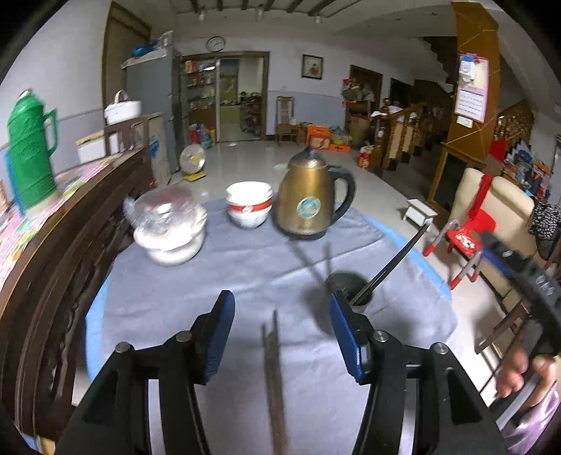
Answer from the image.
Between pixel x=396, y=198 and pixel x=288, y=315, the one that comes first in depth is pixel x=288, y=315.
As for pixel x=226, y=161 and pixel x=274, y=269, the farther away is pixel x=226, y=161.
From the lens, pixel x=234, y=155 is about 3.29 meters away.
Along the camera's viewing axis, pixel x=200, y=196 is 2.08 meters out.
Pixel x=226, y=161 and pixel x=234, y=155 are 0.34 meters apart.
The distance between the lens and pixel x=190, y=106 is 3.47 meters.
